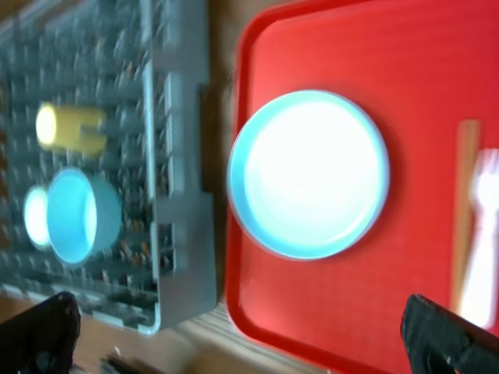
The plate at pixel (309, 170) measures 0.19m across.
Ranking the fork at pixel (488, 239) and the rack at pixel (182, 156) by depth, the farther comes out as the rack.
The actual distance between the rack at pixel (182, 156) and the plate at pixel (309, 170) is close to 0.16m.
